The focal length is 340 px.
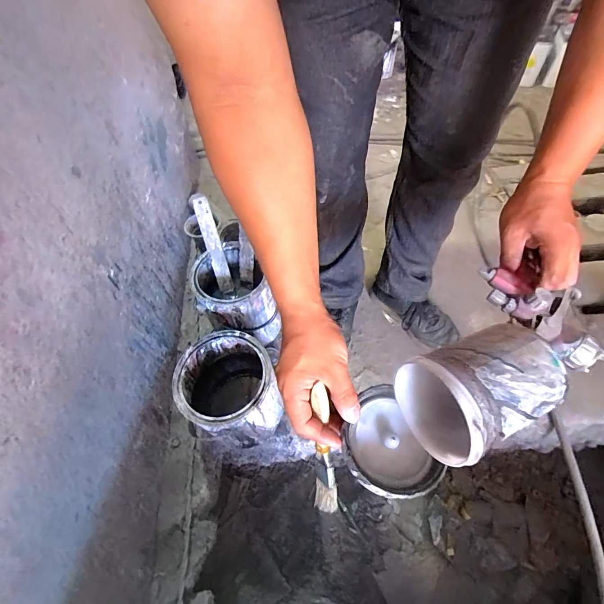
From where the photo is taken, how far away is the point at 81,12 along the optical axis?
0.566 meters

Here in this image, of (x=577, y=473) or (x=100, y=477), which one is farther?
(x=577, y=473)

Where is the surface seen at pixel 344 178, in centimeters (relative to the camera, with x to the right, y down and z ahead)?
(6.8, -20.0, 55.3)

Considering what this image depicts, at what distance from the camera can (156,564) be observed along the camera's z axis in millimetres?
590

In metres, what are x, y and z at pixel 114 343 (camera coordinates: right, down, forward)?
(-0.303, 0.067, 0.551)

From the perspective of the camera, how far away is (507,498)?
850 millimetres

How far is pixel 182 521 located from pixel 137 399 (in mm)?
251

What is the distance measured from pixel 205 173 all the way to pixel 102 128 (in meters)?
0.661

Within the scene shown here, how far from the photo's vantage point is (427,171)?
0.555 meters

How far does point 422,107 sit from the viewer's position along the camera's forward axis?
0.511 meters

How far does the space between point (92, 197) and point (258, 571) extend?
2.816 feet

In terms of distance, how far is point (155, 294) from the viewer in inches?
29.37

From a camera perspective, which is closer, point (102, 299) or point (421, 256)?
point (102, 299)

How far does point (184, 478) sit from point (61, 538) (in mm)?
297

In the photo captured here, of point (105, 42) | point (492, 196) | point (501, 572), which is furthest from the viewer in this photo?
point (492, 196)

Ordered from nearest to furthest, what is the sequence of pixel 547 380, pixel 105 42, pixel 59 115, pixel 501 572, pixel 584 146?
pixel 547 380, pixel 584 146, pixel 59 115, pixel 105 42, pixel 501 572

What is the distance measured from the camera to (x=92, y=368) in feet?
1.570

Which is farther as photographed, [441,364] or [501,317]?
[501,317]

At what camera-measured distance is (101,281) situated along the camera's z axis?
530 millimetres

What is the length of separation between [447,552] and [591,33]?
941 millimetres

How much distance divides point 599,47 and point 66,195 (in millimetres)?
616

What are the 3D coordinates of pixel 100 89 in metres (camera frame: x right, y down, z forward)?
(-0.354, -0.373, 0.598)

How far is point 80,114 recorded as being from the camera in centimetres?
52.5
